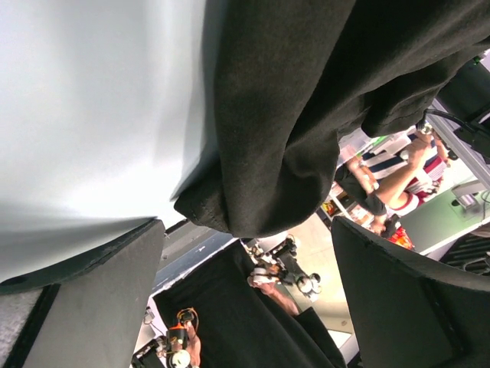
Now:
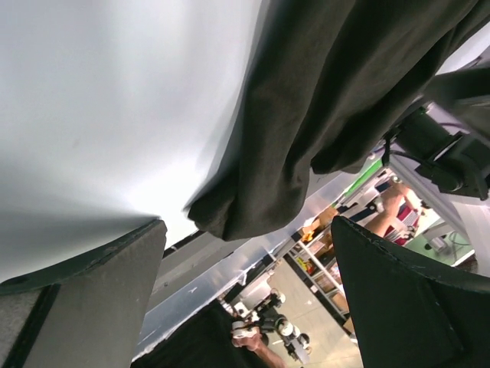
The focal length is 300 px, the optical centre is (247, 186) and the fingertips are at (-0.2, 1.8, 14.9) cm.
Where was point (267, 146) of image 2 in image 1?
[248, 151]
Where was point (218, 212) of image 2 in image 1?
[203, 208]
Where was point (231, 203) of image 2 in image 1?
[218, 199]
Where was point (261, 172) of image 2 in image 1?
[248, 178]
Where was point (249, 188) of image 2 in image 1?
[235, 195]
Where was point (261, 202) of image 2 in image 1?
[258, 205]
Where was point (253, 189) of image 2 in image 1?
[241, 196]
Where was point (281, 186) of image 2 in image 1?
[286, 180]
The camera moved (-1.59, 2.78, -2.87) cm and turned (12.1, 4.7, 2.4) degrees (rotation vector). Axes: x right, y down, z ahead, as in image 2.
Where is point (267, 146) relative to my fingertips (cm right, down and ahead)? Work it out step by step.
Match in image 1: (248, 151)
Lens distortion: small
Corrected for the turn = (248, 151) rotated by (-12.1, -4.7, -2.4) degrees = (223, 215)
Parallax in y = 215 − 146 = 69 px
Pixels from centre = 215 − 186 = 29 px
Depth = (focal length × move down − pixels from centre × move ahead) / parallax = (300 × 2.78 − 29 × (-2.87)) / 69 = (834 − (-83.23)) / 69 = 917.23 / 69 = 13.3 cm
Right of the camera = (x − centre x) × depth / focal length = (267 − 247) × 13.3 / 300 = 0.9 cm
Down from the camera = (y − centre y) × depth / focal length = (146 − 186) × 13.3 / 300 = -1.8 cm
Offset = (right, down, depth) − fingertips = (0.9, -1.8, 13.3) − (-0.2, 1.8, 14.9) = (1.1, -3.6, -1.6) cm
If I closed now, would that point be between the fingertips? no
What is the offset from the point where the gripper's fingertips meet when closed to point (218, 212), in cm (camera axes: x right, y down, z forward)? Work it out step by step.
Match in image 1: (203, 208)
Lens distortion: small
Corrected for the turn = (203, 208) rotated by (-12.1, -4.7, -2.4) degrees = (178, 277)
Parallax in y = 277 − 212 = 65 px
Pixels from centre = 277 − 186 = 91 px
Depth = (focal length × move down − pixels from centre × move ahead) / parallax = (300 × 2.78 − 91 × (-2.87)) / 65 = (834 − (-261.17)) / 65 = 1095.17 / 65 = 16.8 cm
Right of the camera = (x − centre x) × depth / focal length = (218 − 247) × 16.8 / 300 = -1.6 cm
Down from the camera = (y − centre y) × depth / focal length = (212 − 186) × 16.8 / 300 = 1.5 cm
Offset = (right, down, depth) − fingertips = (-1.6, 1.5, 16.8) − (-0.2, 1.8, 14.9) = (-1.4, -0.3, 1.9) cm
If I closed now, would that point be between the fingertips? maybe
